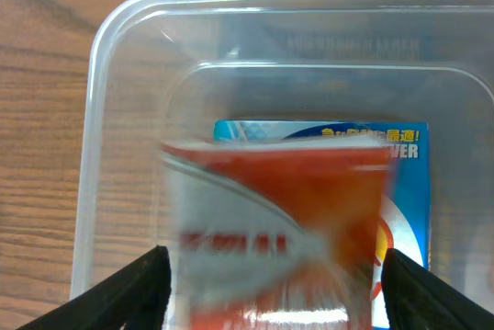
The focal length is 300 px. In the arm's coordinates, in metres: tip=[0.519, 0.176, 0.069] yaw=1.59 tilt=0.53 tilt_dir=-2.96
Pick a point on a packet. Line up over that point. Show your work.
Packet: pixel (276, 200)
Where the gripper would land: (276, 269)
Offset right in the picture ≈ 0.000 m
Offset up in the picture ≈ 0.023 m
Picture right, in the arm's axes = (cos(yaw), sin(yaw)) = (cos(1.59), sin(1.59)) = (-0.019, 1.000)
Picture up, in the arm's axes = (-sin(yaw), cos(yaw)) = (-1.000, -0.019)
Move = offset right × picture right + offset up × picture up = 0.000 × (-0.019, 1.000) + 0.023 × (-1.000, -0.019) = (-0.023, 0.000) m
New position = tip + move = (0.519, 0.176) + (-0.023, 0.000) = (0.496, 0.176) m
Length of the move = √((-0.023)² + 0.000²) = 0.023 m
Lined up already (within 0.02 m)? 0.023 ≥ 0.02, so no
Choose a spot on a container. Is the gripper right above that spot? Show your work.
Container: pixel (454, 64)
Where the gripper would land: (276, 269)
Offset right in the picture ≈ 0.095 m
Offset up in the picture ≈ 0.098 m
Picture right, in the arm's axes = (cos(yaw), sin(yaw)) = (cos(1.59), sin(1.59)) = (-0.019, 1.000)
Picture up, in the arm's axes = (-sin(yaw), cos(yaw)) = (-1.000, -0.019)
Move = offset right × picture right + offset up × picture up = 0.095 × (-0.019, 1.000) + 0.098 × (-1.000, -0.019) = (-0.100, 0.093) m
New position = tip + move = (0.519, 0.176) + (-0.100, 0.093) = (0.419, 0.269) m
Length of the move = √((-0.100)² + 0.093²) = 0.137 m
Lined up (within 0.02 m)? 0.137 ≥ 0.02, so no
